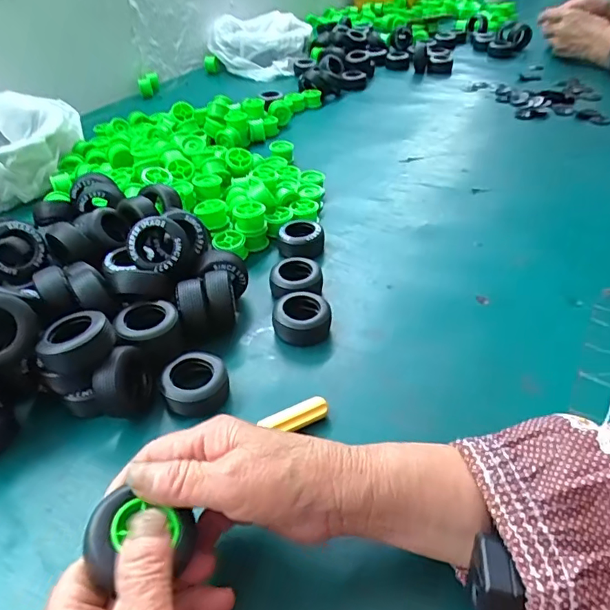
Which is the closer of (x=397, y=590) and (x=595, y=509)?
(x=595, y=509)

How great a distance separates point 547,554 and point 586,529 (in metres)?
0.024

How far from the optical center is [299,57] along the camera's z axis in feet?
3.527

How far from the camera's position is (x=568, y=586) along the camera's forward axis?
20.6cm

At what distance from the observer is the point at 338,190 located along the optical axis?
63.5cm

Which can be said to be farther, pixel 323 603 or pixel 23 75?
pixel 23 75

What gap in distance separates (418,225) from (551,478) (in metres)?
0.374

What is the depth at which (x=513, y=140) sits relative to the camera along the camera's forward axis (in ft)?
2.496

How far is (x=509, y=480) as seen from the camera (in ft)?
0.796

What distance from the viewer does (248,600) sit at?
0.276 meters

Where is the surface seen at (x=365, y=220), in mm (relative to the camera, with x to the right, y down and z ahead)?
(70, -97, 585)

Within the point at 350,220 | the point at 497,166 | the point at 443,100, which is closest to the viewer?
the point at 350,220

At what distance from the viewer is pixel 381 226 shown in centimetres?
57.4

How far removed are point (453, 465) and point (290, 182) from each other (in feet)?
1.434

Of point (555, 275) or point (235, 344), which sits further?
point (555, 275)

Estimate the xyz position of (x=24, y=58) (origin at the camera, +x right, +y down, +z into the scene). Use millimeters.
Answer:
(-596, -523, 1082)

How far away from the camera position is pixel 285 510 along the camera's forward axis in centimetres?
23.5

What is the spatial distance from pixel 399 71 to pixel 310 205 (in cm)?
65.1

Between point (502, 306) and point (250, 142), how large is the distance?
0.483 m

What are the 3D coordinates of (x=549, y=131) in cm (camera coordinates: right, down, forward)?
(38.1, -27.0, 79.5)

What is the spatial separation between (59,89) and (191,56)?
29.9 cm

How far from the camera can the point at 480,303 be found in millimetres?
457

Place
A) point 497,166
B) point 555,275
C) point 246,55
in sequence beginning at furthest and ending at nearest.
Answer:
point 246,55, point 497,166, point 555,275
